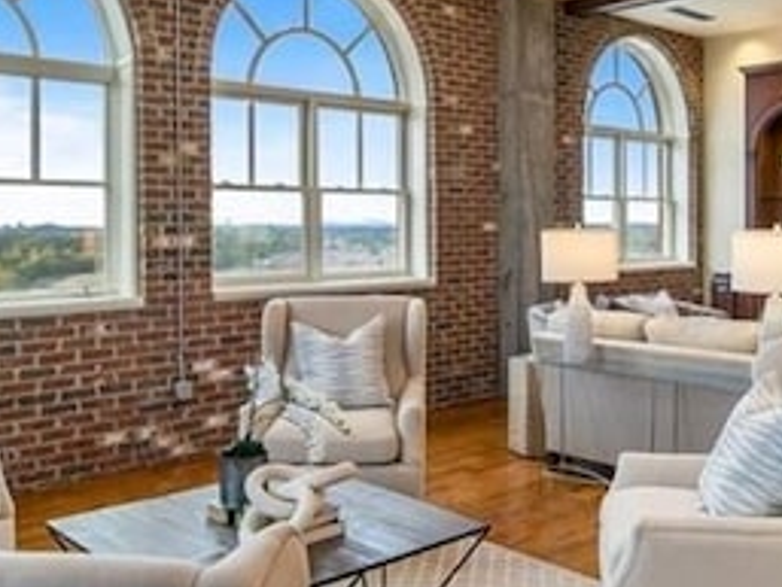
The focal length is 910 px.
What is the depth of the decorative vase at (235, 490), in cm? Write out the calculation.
Opposite edges: (260, 446), (225, 522)
True size ≈ 23.3 cm
Apparent size = √((260 − 225)² + (522 − 446)²) = 84 px
Distance = focal length × true size ÷ apparent size = 910 × 23.3 ÷ 84 = 252.4 cm
